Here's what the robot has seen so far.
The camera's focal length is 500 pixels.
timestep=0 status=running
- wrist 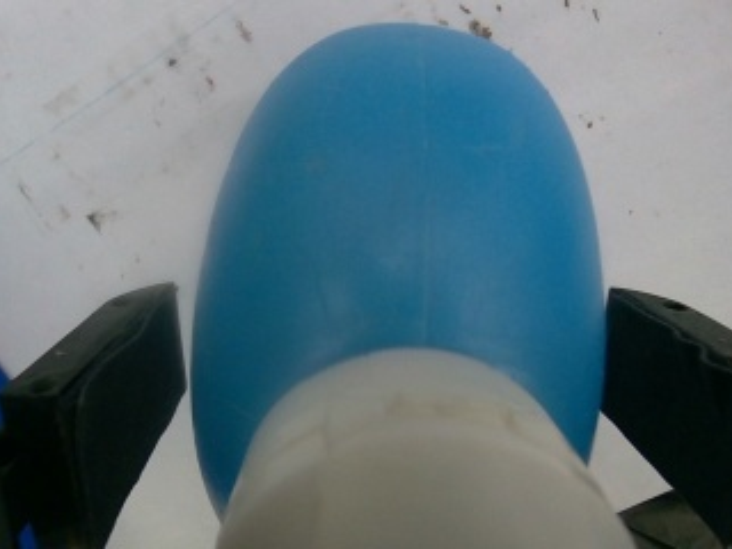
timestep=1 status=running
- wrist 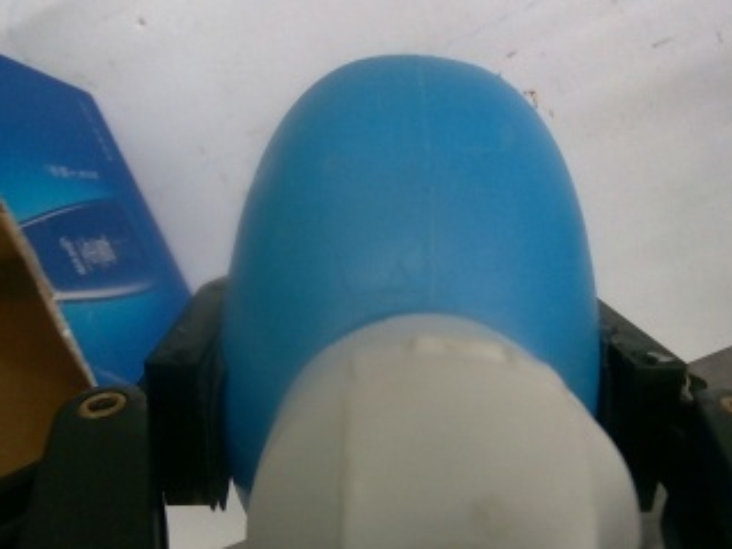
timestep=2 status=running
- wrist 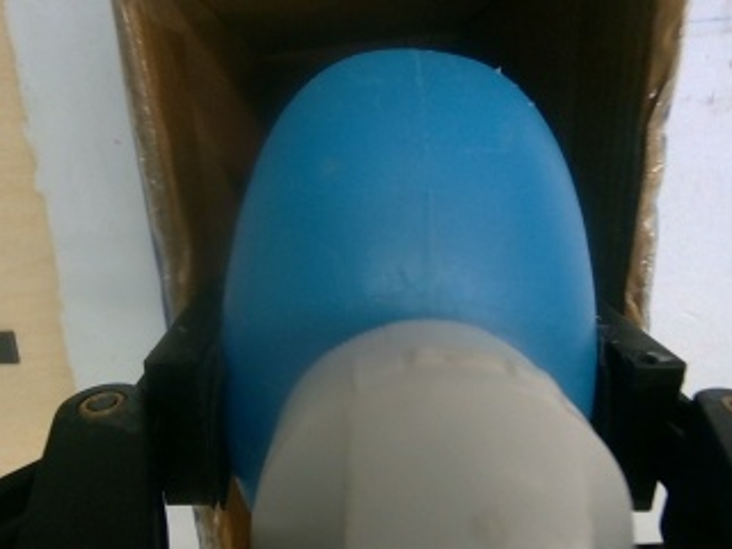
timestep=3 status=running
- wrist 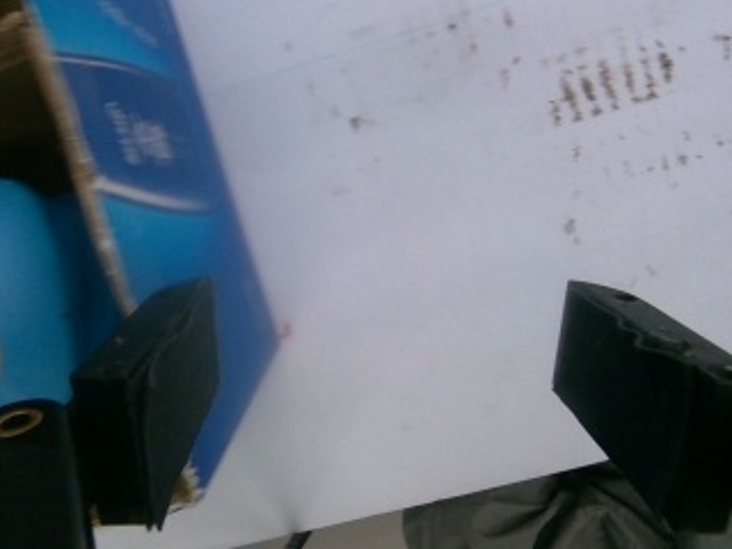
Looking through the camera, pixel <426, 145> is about 30 cm away.
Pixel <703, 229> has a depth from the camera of 31 cm.
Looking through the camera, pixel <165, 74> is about 23 cm away.
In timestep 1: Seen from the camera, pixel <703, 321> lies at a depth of 40 cm.
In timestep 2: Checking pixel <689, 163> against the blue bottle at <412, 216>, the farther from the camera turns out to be pixel <689, 163>.
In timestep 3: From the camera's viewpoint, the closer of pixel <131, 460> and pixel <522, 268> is pixel <131, 460>.
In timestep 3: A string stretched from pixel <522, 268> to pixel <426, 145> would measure 10 cm.
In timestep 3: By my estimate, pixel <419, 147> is 30 cm from the camera.
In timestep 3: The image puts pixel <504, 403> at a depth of 33 cm.
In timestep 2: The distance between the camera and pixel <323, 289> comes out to 7 cm.
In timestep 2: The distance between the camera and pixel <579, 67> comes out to 11 cm.
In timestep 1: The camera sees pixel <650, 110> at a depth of 38 cm.
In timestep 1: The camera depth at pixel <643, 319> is 40 cm.
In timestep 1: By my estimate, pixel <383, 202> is 8 cm from the camera.
